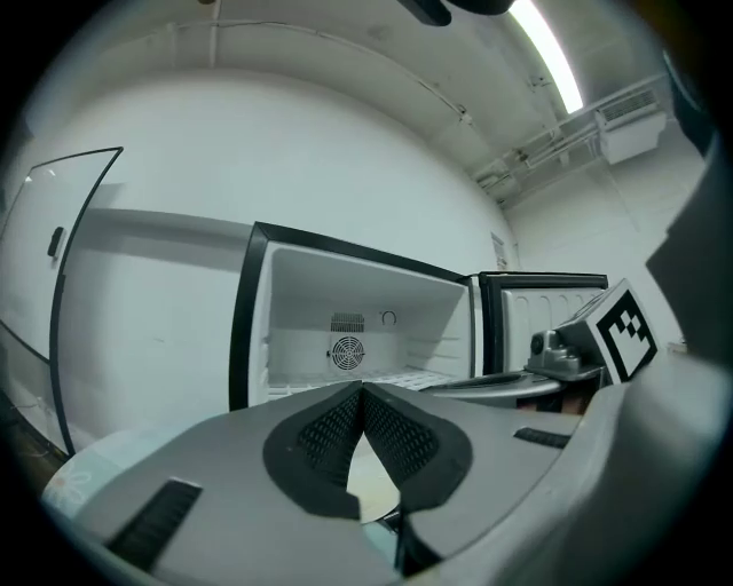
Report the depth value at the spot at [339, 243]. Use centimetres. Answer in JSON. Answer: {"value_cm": 22.1}
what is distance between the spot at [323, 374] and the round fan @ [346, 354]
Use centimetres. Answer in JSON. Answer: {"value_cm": 7.1}
